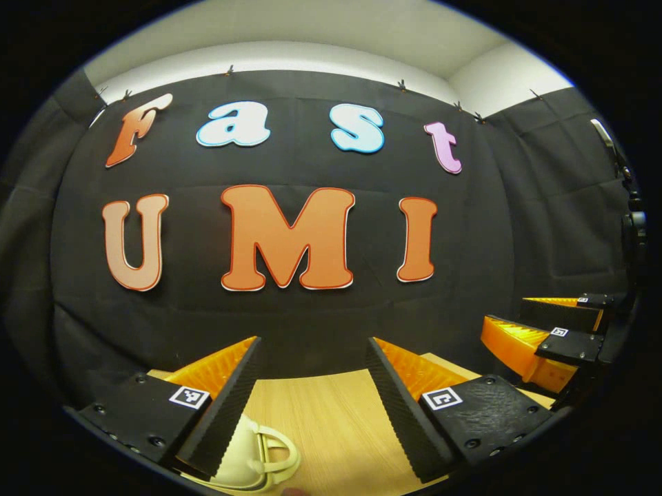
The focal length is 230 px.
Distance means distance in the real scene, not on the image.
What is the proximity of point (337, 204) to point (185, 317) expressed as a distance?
608mm

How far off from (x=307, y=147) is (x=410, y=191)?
1.236 feet

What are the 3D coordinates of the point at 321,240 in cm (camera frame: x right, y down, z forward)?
(-2.6, -2.5, 61.4)

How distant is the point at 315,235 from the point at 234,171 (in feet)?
1.032

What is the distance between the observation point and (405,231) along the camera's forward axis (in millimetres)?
699

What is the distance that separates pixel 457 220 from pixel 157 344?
4.008ft

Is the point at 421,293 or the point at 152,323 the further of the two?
the point at 421,293

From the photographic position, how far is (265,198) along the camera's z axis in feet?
1.869

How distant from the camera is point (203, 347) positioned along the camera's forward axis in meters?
0.545

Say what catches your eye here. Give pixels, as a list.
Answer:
- pale wooden table [323, 420]
- cream suitcase [251, 450]

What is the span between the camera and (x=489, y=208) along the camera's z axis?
780 mm

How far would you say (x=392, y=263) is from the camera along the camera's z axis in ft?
2.258

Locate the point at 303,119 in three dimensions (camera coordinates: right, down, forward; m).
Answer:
(-0.081, -0.470, 0.594)

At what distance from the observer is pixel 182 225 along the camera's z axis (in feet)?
1.712

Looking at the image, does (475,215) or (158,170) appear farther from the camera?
(475,215)

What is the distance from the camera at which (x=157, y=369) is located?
495mm

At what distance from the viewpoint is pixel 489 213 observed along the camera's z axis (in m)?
0.780
